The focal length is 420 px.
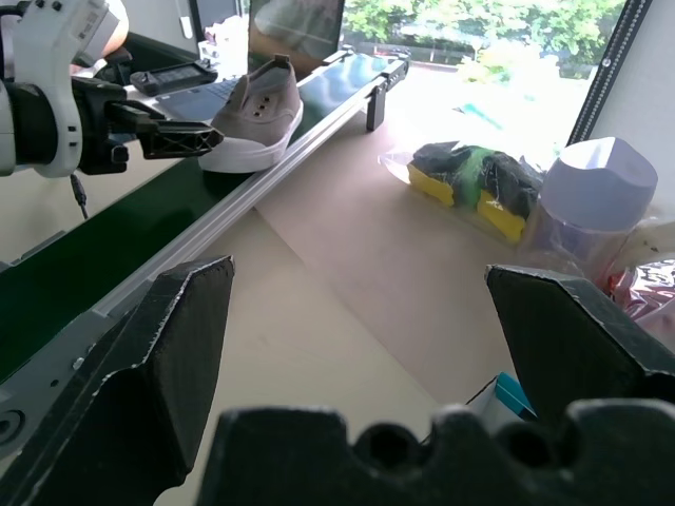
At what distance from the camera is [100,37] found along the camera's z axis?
0.265m

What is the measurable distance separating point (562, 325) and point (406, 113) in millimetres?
560

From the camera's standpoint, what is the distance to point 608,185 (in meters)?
0.233

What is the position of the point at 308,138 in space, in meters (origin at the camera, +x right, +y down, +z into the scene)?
(-0.028, -0.118, 0.412)

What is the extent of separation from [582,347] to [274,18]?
0.747m

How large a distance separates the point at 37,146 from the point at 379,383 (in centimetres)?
26.6

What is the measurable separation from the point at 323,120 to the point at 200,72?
366 millimetres

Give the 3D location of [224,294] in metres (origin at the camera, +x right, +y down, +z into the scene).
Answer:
(-0.026, 0.009, 0.096)

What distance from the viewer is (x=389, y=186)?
45.9cm

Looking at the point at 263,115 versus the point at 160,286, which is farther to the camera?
the point at 263,115

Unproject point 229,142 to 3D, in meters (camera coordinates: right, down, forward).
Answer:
(-0.094, -0.100, 0.362)

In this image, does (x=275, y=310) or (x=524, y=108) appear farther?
(x=524, y=108)

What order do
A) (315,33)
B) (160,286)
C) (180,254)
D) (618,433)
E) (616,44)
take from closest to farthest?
(618,433), (160,286), (180,254), (616,44), (315,33)

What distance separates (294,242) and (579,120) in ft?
1.235

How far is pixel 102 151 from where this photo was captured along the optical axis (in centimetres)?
28.7

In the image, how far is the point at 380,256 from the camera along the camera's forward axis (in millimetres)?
380

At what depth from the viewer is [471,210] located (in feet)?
1.296

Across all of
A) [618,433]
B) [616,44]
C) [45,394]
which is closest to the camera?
[618,433]

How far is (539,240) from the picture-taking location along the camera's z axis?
0.285 m

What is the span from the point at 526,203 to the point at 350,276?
0.522 ft

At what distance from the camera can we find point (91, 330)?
0.846 ft

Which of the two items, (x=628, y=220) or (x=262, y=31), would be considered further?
(x=262, y=31)

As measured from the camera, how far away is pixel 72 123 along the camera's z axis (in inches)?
10.17
